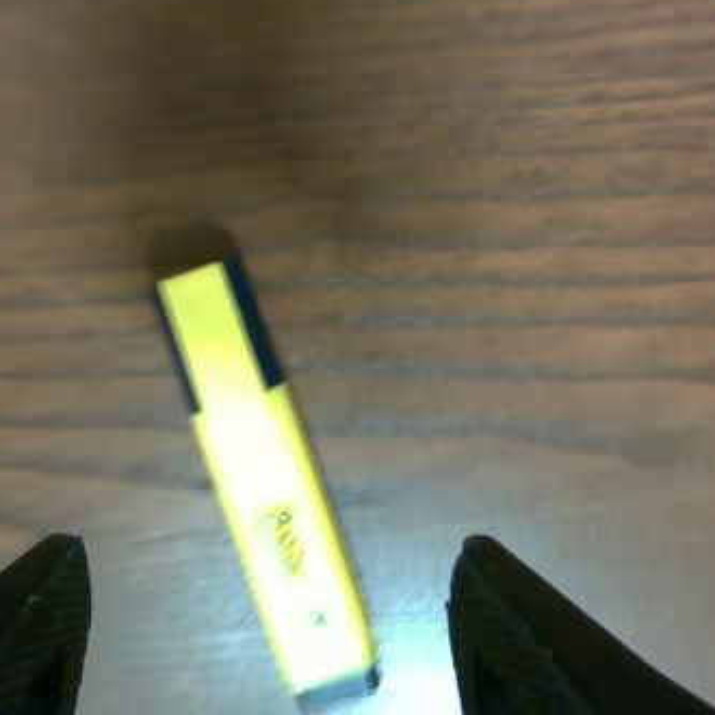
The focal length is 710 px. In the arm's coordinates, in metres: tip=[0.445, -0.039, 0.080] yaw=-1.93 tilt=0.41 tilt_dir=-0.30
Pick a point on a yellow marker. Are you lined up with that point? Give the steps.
Yellow marker: at (245, 421)
Spot straight below the gripper: (267, 451)
Error right in the picture ≈ -0.005 m
Error up in the picture ≈ 0.008 m
Picture right, in the arm's axes = (cos(yaw), sin(yaw)) = (cos(-1.93), sin(-1.93)) = (-0.352, -0.936)
Picture up, in the arm's axes = (-sin(yaw), cos(yaw)) = (0.936, -0.352)
Move = error right × picture right + error up × picture up = -0.005 × (-0.352, -0.936) + 0.008 × (0.936, -0.352) = (0.009, 0.002) m
Goal = tip + move = (0.445, -0.039) + (0.009, 0.002) = (0.454, -0.037) m
Distance to move = √(0.009² + 0.002²) = 0.009 m
Lined up (within 0.02 m)? 0.009 < 0.02, so yes
